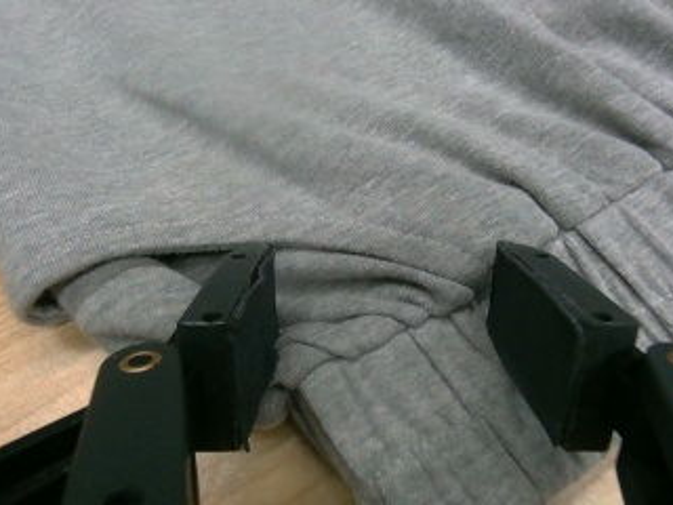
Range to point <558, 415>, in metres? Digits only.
0.072

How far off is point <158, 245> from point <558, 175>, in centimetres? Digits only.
9.9

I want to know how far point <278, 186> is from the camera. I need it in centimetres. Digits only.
11.6

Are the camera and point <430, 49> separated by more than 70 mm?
yes

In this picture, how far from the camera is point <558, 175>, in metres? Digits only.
0.117

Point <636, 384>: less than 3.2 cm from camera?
no

